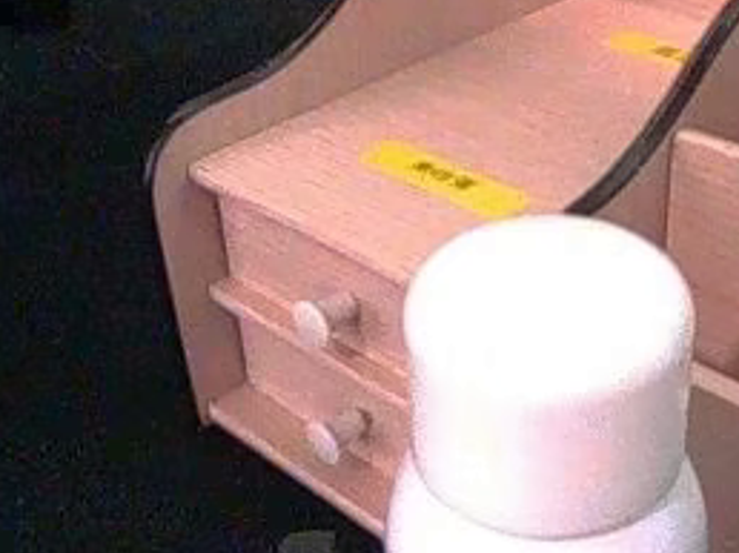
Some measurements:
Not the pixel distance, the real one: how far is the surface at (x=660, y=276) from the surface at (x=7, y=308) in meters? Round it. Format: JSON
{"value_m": 0.31}

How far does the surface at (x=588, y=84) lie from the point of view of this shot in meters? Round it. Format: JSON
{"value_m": 0.32}

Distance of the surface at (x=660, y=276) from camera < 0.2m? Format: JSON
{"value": true}

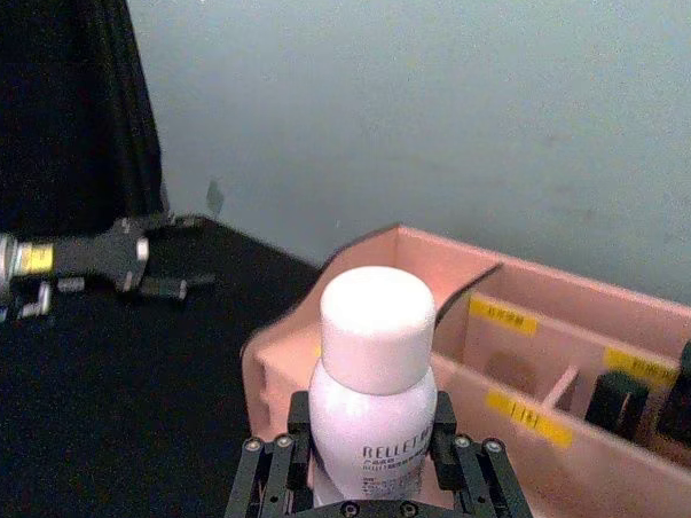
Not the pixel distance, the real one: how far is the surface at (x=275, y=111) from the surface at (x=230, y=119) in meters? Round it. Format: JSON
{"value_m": 0.13}

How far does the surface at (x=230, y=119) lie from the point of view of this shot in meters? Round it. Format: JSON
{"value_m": 0.74}

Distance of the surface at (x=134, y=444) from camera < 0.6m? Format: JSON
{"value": true}

